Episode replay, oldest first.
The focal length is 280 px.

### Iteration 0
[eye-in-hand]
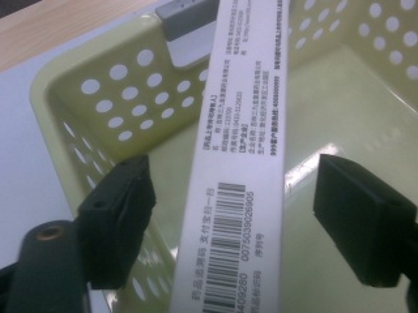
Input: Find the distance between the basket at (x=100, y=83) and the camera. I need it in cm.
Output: Somewhere near 14.0 cm.

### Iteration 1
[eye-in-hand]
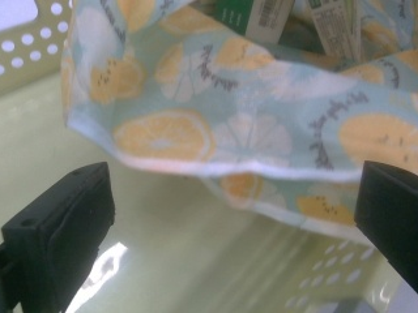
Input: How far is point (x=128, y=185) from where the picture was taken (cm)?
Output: The depth is 21.2 cm.
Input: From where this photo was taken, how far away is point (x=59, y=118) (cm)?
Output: It's roughly 23.3 cm from the lens.
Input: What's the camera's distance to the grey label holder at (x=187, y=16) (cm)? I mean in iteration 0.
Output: Looks like 13.9 cm.
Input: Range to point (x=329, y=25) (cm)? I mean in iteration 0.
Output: I'd estimate 19.7 cm.
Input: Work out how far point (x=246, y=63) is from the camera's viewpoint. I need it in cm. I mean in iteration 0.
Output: The camera is 10.2 cm from point (x=246, y=63).
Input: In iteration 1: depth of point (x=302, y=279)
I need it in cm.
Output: Looks like 19.4 cm.
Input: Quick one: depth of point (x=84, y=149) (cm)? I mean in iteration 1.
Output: I'd say 22.2 cm.
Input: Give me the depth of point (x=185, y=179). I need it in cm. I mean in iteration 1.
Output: 22.2 cm, roughly.
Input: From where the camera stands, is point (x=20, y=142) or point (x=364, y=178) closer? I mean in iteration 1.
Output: Point (x=364, y=178) is closer to the camera.
